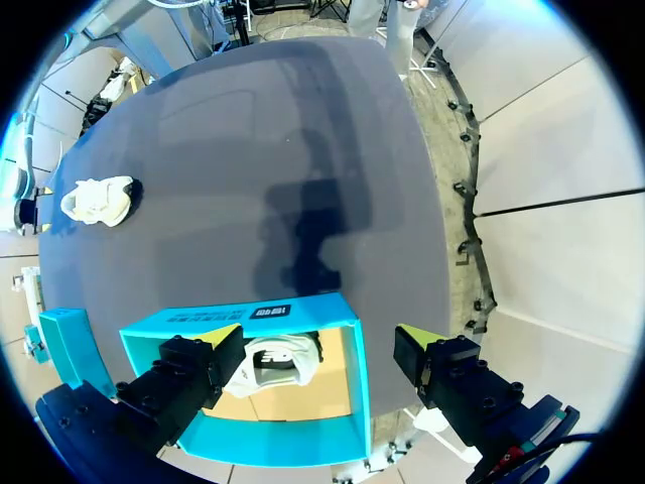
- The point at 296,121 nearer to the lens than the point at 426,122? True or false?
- true
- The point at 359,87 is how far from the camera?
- 14.5 inches
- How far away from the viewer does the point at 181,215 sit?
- 13.7 inches
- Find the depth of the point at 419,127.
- 14.9 inches
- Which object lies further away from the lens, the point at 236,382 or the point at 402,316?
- the point at 402,316
